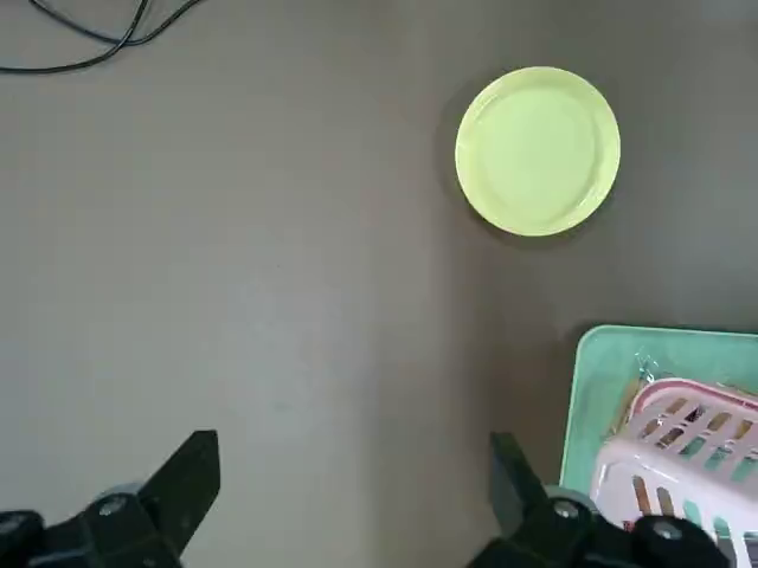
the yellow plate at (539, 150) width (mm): 186
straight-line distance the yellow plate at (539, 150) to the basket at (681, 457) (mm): 351
